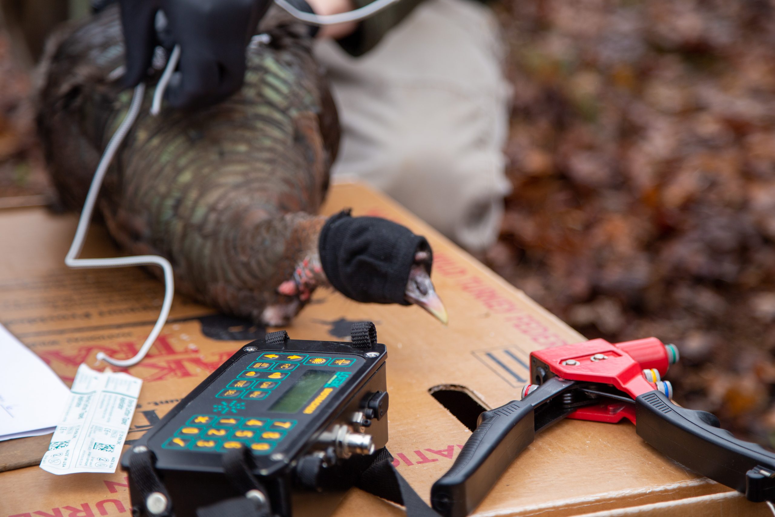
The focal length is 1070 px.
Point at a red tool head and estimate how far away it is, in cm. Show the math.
Location: (608, 370)
Endpoints: (530, 370), (666, 371)
Span in the image = √((666 − 530)² + (371 − 370)²) = 136 px
Real span ≈ 9.3 cm
Distance from the camera = focal length × real span ÷ span in the image = 1070 × 9.3 ÷ 136 = 73.2 cm
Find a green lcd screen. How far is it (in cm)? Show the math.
Location: (301, 391)
Endpoints: (274, 412), (329, 371)
Span in the image = √((329 − 274)² + (412 − 371)²) = 69 px
Real span ≈ 4.1 cm
Distance from the camera = focal length × real span ÷ span in the image = 1070 × 4.1 ÷ 69 = 63.6 cm
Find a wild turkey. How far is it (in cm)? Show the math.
Location: (226, 177)
Endpoints: (40, 69), (443, 308)
Span in the image = √((443 − 40)² + (308 − 69)²) = 469 px
Real span ≈ 40.8 cm
Distance from the camera = focal length × real span ÷ span in the image = 1070 × 40.8 ÷ 469 = 93.1 cm
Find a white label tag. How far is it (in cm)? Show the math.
Location: (93, 423)
Endpoints: (66, 473), (121, 373)
Span in the image = √((121 − 66)² + (473 − 373)²) = 114 px
Real span ≈ 7.8 cm
Distance from the camera = focal length × real span ÷ span in the image = 1070 × 7.8 ÷ 114 = 73.2 cm
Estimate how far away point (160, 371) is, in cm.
82.8
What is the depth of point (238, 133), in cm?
94.1
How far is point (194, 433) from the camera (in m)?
0.623
